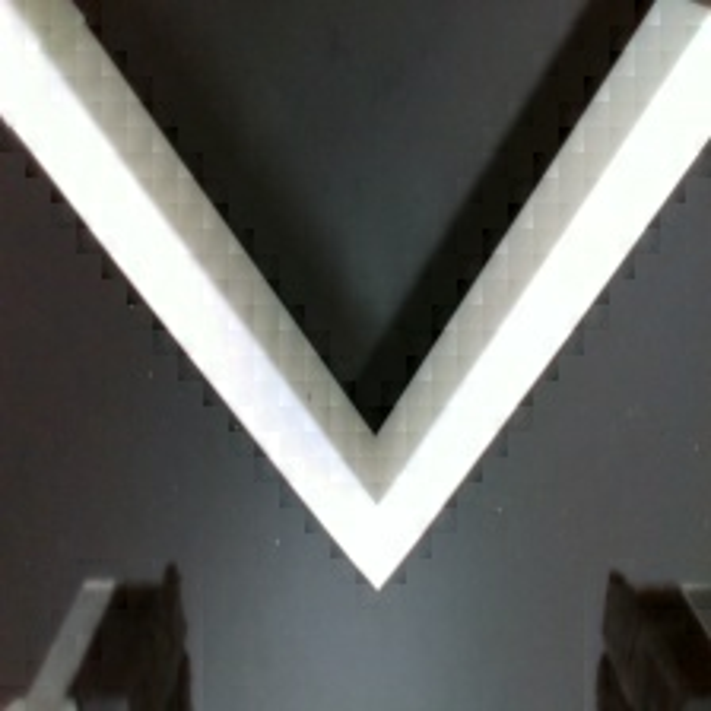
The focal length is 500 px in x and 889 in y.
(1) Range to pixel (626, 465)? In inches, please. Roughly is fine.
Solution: 9 inches.
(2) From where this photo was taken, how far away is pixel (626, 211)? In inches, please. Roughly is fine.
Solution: 7 inches.
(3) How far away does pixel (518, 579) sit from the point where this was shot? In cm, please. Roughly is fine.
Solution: 26 centimeters.
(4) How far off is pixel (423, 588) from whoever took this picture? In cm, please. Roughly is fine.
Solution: 26 centimeters.
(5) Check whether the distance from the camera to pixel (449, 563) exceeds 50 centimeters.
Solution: No.
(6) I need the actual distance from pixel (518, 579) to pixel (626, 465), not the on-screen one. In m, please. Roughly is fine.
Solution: 0.06 meters.
